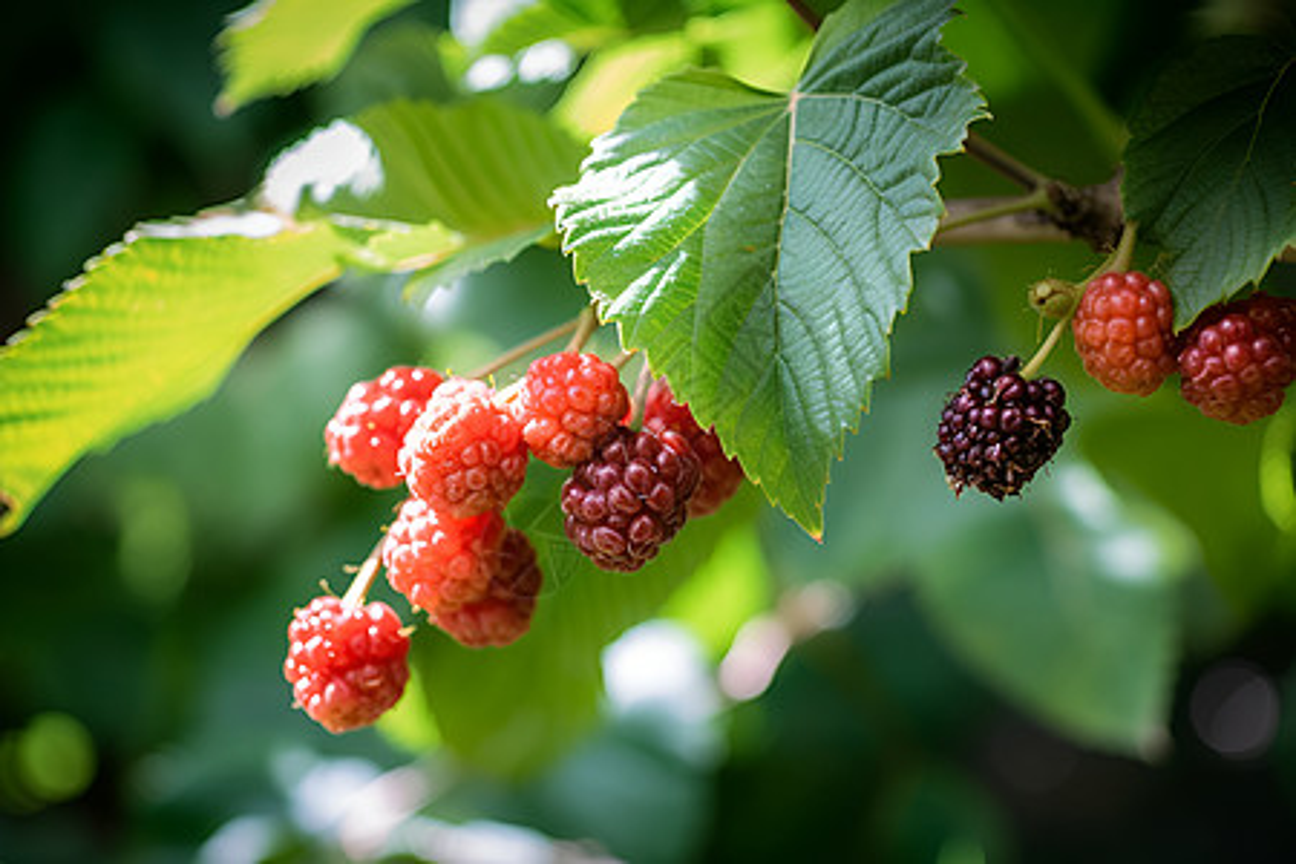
1. What's the z-distance of the ripe blackberry near (x=1000, y=427) from the camera?
Options: 14.8 inches | 10.3 inches
10.3 inches
2. Give the depth of the berry cluster near (x=470, y=502) relative to the camera.
Options: 26.1 inches | 10.8 inches | 16.8 inches
10.8 inches
3. Please report the distance between the lens and the spot at pixel (x=482, y=623).
Options: 11.6 inches | 6.9 inches
11.6 inches
4. Depth to the unripe red raspberry near (x=629, y=496), please.
Options: 10.6 inches | 6.5 inches
10.6 inches
5. What's the depth of the spot at pixel (x=704, y=277) in this frame?
Options: 21.4 inches | 43.8 inches | 5.1 inches | 10.5 inches
10.5 inches
